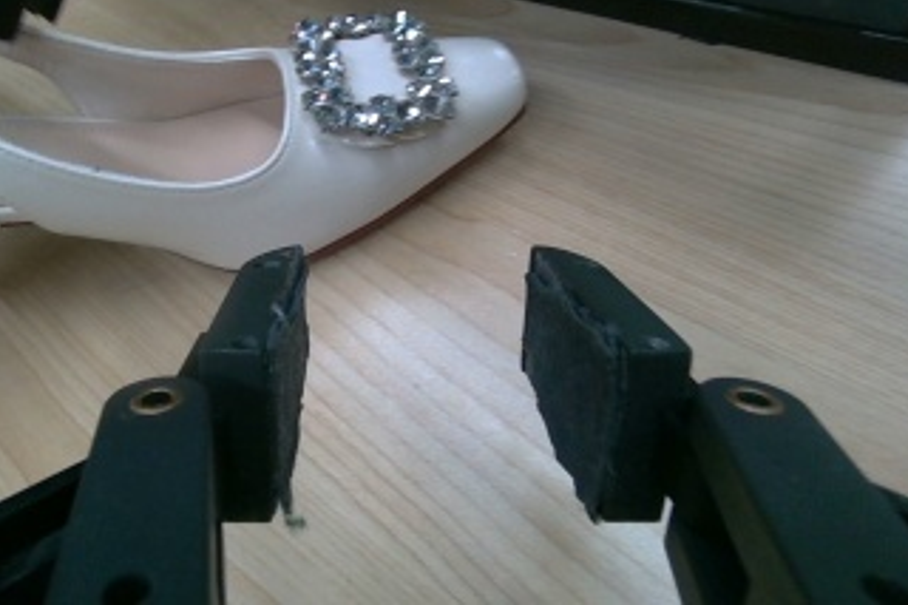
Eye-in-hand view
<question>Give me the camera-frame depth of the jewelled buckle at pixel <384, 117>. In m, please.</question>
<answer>0.164</answer>
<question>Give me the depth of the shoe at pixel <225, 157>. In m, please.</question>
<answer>0.208</answer>
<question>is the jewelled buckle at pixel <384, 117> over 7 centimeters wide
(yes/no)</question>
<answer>no</answer>
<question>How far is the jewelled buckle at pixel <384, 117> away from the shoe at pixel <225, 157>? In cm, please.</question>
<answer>6.8</answer>
